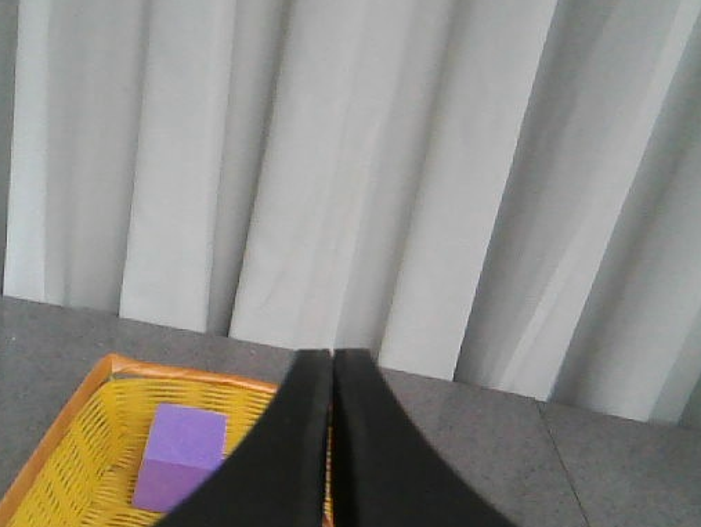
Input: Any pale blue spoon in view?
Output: Nope
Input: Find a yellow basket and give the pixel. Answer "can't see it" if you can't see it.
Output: column 33, row 472
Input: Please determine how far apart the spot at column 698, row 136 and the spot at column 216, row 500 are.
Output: 30.7 inches
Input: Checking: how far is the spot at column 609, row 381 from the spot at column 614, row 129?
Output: 12.9 inches
